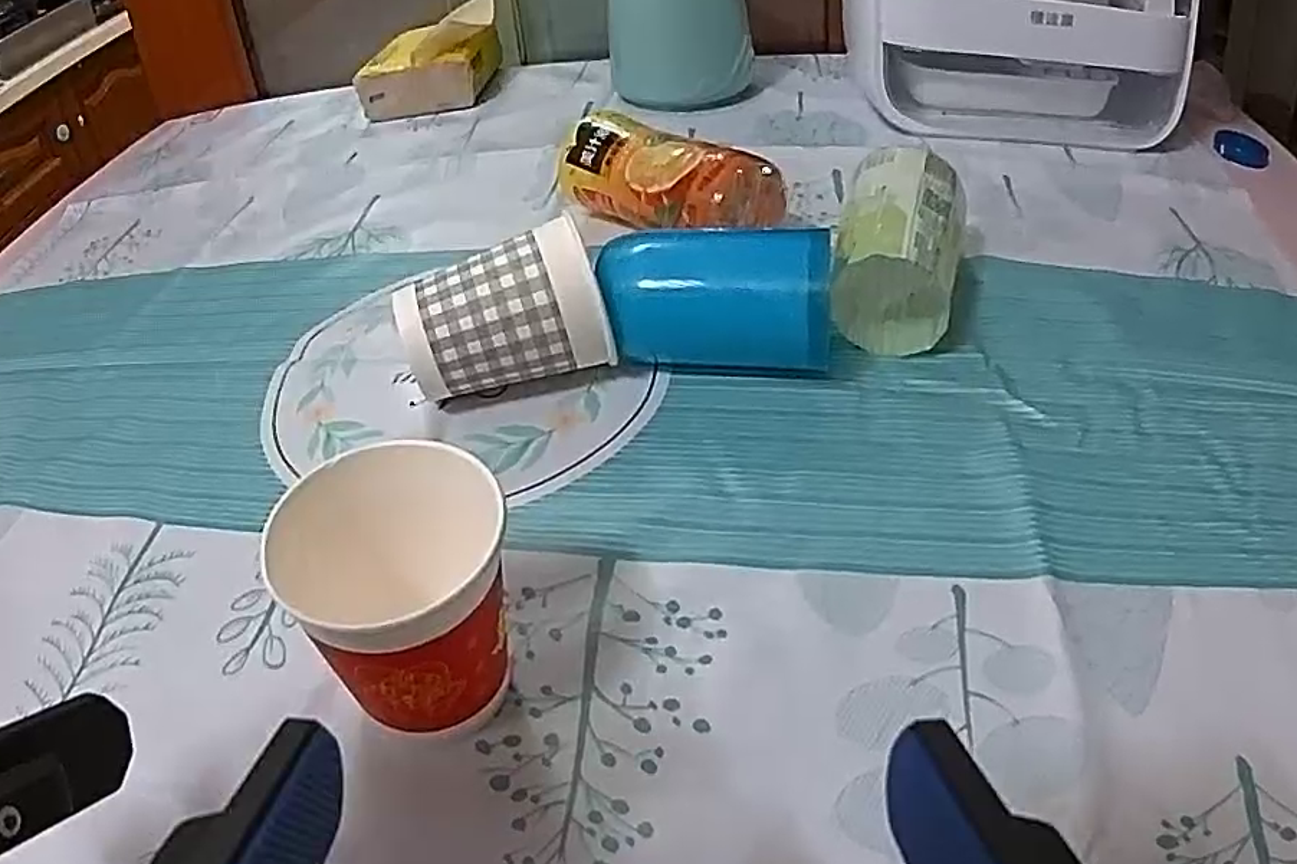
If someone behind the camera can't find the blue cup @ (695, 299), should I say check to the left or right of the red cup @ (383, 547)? right
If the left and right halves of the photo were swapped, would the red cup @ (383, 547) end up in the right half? yes
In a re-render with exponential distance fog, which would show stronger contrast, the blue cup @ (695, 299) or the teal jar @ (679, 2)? the blue cup
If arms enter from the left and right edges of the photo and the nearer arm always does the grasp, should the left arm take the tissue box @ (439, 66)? yes
